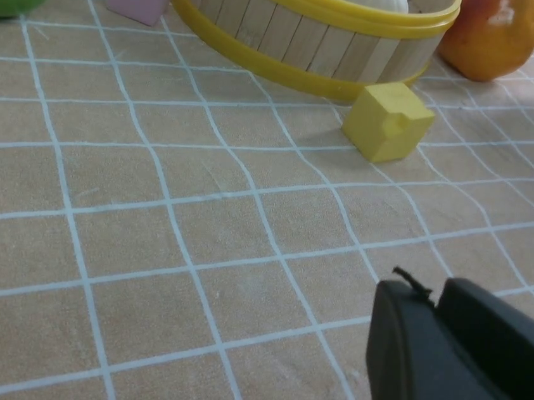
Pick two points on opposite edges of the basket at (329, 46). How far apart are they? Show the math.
True span ≈ 18.2 cm
Opposite edges: (185, 22), (452, 22)
Span in the image = 452 − 185 = 267 px
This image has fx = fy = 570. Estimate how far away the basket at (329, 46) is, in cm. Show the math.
Distance from the camera = focal length × true span / span in the image = 570 × 18.2 / 267 = 38.9 cm
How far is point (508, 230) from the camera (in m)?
0.34
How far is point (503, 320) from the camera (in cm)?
9.9
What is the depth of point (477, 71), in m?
0.46
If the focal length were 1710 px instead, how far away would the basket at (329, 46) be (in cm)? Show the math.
Distance from the camera = focal length × true span / span in the image = 1710 × 18.2 / 267 = 116.6 cm
